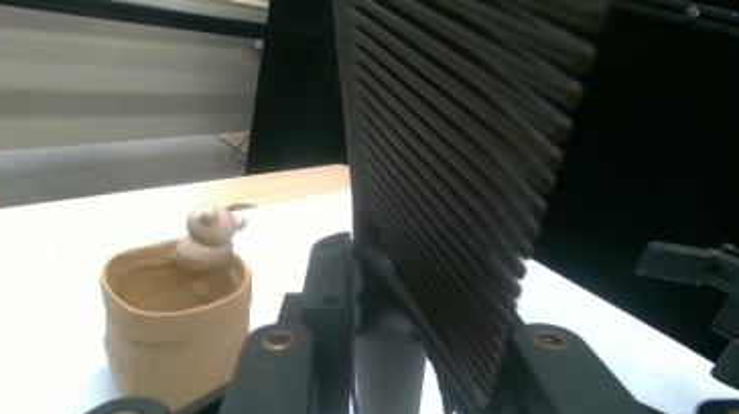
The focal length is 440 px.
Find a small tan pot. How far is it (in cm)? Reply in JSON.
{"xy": [163, 289], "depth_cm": 26.6}
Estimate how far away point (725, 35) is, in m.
0.815
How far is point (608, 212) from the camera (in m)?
1.003
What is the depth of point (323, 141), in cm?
151.1
